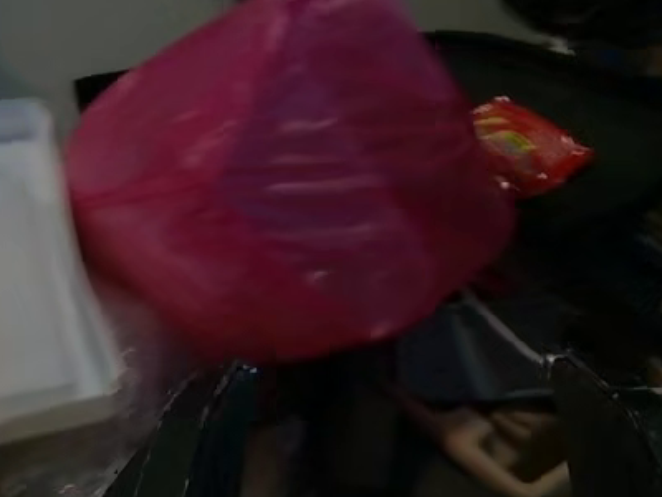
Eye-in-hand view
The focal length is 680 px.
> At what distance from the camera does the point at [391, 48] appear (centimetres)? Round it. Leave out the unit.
25
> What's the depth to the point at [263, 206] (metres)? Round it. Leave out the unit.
0.22
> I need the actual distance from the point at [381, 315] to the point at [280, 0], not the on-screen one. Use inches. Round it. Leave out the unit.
5
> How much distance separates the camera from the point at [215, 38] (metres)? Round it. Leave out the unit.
0.25
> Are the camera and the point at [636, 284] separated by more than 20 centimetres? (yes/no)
yes
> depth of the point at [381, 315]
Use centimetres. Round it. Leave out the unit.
24
